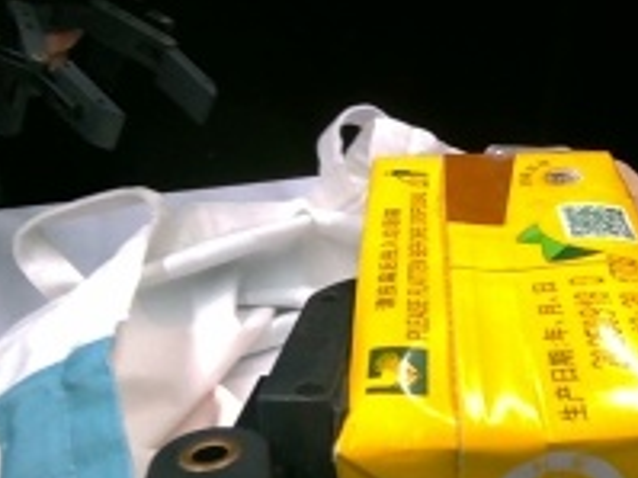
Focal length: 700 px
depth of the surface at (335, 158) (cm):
49.2
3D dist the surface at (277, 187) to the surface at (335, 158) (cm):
11.3
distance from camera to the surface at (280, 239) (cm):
41.8
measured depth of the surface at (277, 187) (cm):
59.5
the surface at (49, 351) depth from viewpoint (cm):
31.8
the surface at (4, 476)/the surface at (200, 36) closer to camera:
surface at (4, 476)
